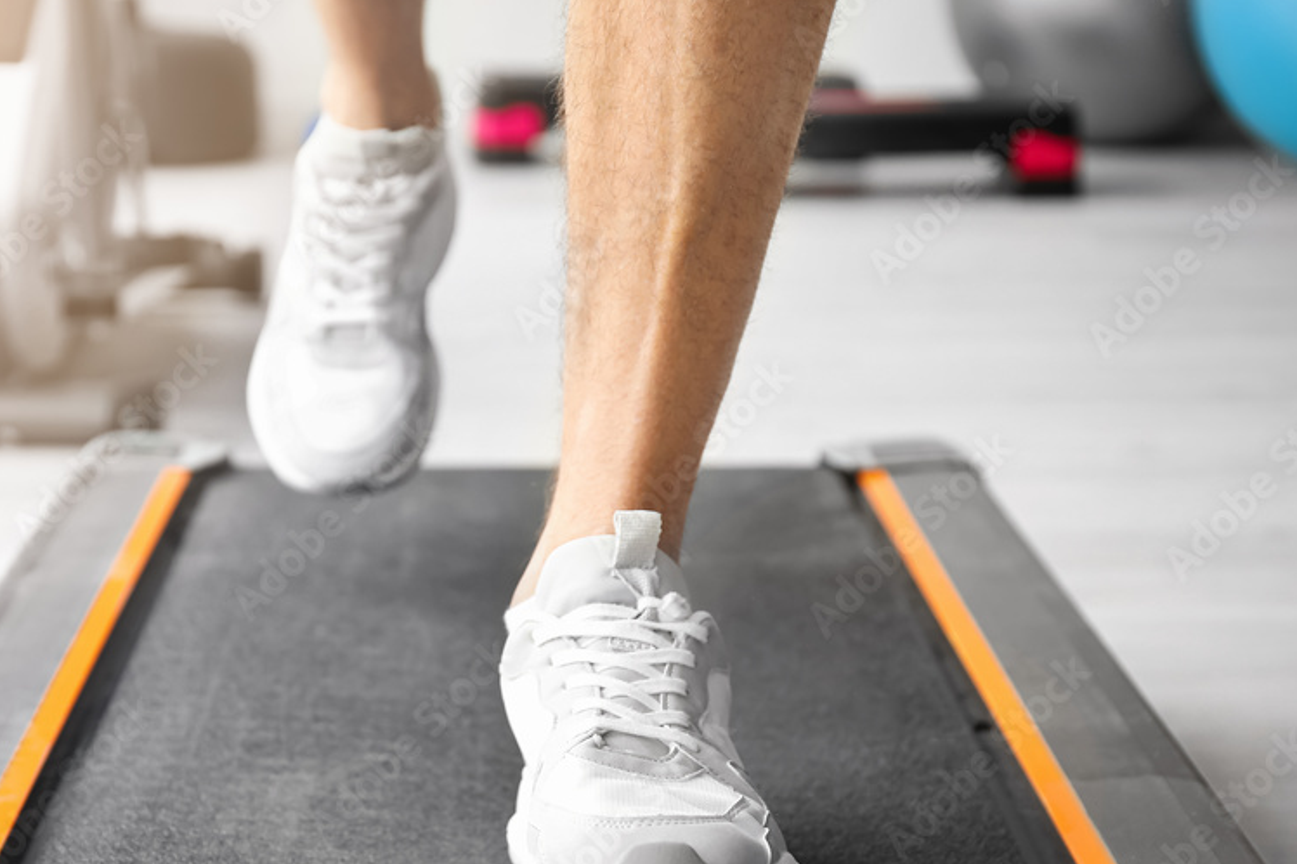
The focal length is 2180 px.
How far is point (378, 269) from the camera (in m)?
1.195
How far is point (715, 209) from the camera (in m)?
0.882
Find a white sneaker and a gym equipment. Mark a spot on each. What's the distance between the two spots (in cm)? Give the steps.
White sneaker: pixel (633, 750), depth ≈ 86.1 cm
Gym equipment: pixel (836, 127), depth ≈ 238.0 cm
Gap in the image plane ≈ 60.4 cm
Depth gap = 238.0 − 86.1 = 151.9 cm
Distance = √(gap in the image plane² + depth gap²) = √(60.4² + 151.9²) = 163.5 cm
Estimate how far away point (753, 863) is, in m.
0.829
